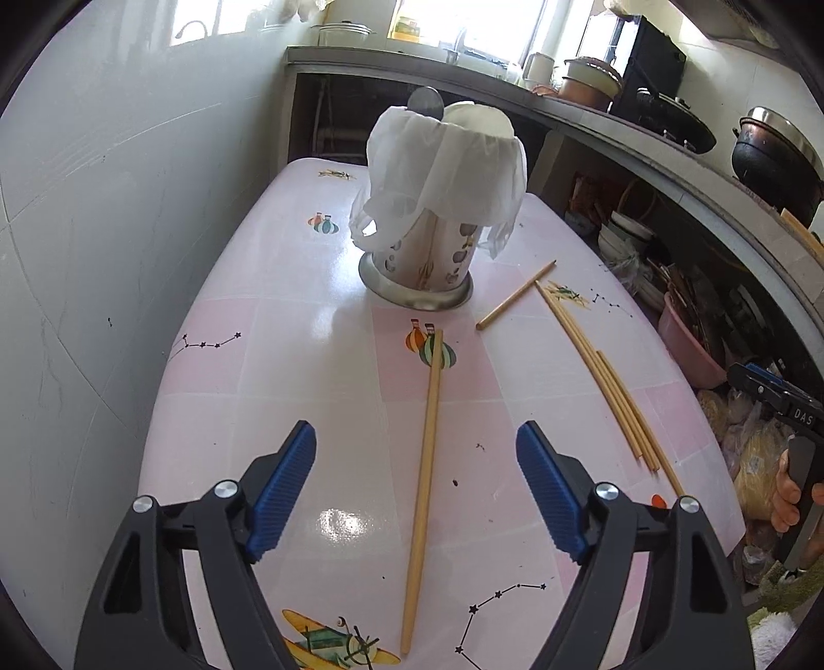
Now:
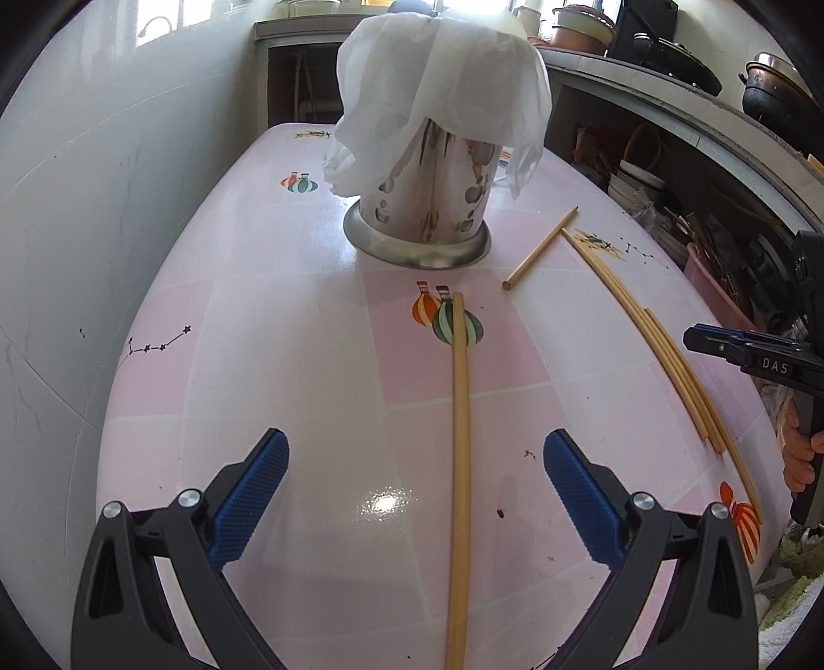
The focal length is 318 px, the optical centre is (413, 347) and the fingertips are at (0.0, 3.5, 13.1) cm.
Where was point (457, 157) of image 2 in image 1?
[450, 228]
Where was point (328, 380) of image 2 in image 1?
[343, 383]
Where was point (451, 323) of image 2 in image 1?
[432, 352]
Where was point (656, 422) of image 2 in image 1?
[591, 438]
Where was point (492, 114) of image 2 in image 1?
[476, 202]
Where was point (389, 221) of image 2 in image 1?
[394, 271]
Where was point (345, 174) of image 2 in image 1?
[367, 238]
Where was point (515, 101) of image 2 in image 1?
[495, 190]
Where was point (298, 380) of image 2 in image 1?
[321, 383]
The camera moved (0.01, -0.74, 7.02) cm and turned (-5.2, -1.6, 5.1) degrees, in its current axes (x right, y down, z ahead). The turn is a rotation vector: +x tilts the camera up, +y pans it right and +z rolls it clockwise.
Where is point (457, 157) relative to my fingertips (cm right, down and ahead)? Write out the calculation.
Same point in image 1: (450, 228)
Lens distortion: too large to triangulate
Estimated depth ≈ 16.1 cm
Right of the camera ≈ 2.6 cm
Down from the camera ≈ -11.1 cm
From the fingertips = (right, down, depth) - fingertips = (2.6, -11.1, 16.1) - (0.0, 3.5, 13.1) = (2.6, -14.6, 3.0) cm
Is that point where the fingertips would close? no
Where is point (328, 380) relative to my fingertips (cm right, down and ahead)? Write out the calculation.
Same point in image 1: (343, 383)
Lens distortion: small
Corrected for the turn = (343, 383) rotated by (5.2, 1.6, -5.1) degrees = (355, 360)
Disparity in x = 355 - 328 = 27 px
Pixels from centre = 355 - 413 = -58 px
Depth = (focal length · move right - pixels from centre · move ahead) / disparity = (318 · 0.01 - (-58) · 7.02) / 27 = (3.18 - (-407.16)) / 27 = 410.34 / 27 = 15.2 cm
Right of the camera = (x - centre x) · depth / focal length = (328 - 413) · 15.2 / 318 = -4.1 cm
Down from the camera = (y - centre y) · depth / focal length = (380 - 347) · 15.2 / 318 = 1.6 cm
From the fingertips = (right, down, depth) - fingertips = (-4.1, 1.6, 15.2) - (0.0, 3.5, 13.1) = (-4.1, -1.9, 2.1) cm
Is that point where the fingertips would close? no
